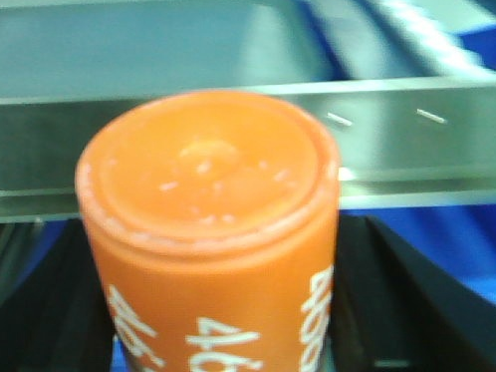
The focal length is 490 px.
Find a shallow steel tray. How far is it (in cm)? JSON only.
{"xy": [117, 43], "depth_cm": 43.6}
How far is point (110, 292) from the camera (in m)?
0.082
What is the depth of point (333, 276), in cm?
9.0
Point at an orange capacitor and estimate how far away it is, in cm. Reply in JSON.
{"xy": [207, 223], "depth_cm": 7.3}
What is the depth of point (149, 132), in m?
0.092
